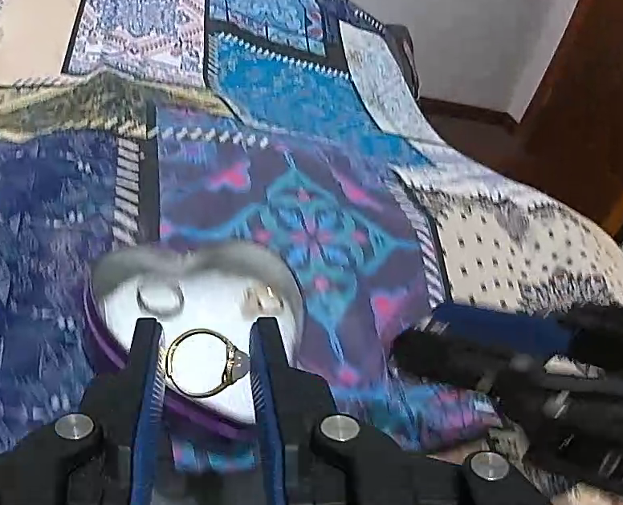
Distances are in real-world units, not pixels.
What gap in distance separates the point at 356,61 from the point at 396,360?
66.2 centimetres

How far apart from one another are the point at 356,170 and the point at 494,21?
6.099 ft

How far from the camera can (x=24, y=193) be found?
0.24 meters

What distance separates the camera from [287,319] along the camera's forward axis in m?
0.23

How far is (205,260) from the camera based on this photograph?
0.779ft

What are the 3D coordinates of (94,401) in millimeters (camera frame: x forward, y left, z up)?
(85, 40, -30)

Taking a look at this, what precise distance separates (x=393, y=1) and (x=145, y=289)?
1702mm

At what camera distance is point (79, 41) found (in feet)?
1.63

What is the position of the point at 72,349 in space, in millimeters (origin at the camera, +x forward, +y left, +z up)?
(200, 105, -46)

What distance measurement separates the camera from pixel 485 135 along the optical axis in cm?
215.3

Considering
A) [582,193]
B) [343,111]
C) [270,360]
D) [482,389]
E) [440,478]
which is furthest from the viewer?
[582,193]

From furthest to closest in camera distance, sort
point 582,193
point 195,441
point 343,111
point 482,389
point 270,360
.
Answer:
point 582,193 → point 343,111 → point 195,441 → point 482,389 → point 270,360

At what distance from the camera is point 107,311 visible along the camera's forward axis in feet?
0.64

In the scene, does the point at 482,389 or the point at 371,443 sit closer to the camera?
the point at 371,443

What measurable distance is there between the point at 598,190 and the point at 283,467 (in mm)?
2109

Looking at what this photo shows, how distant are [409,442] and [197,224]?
0.17 meters

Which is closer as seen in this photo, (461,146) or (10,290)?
(10,290)

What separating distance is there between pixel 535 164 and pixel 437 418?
2145 mm

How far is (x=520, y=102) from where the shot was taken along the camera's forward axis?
2.18 metres

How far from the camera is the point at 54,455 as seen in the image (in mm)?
67

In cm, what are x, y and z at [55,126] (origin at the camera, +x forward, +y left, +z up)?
(29.5, 17.2, 8.6)

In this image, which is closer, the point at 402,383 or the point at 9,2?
the point at 402,383

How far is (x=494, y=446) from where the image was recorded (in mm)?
253
